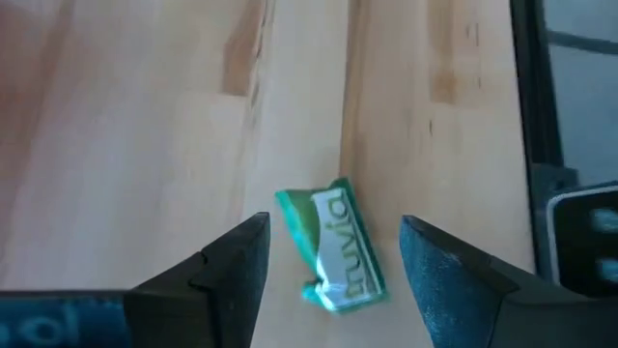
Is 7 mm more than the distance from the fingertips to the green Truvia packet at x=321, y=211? no
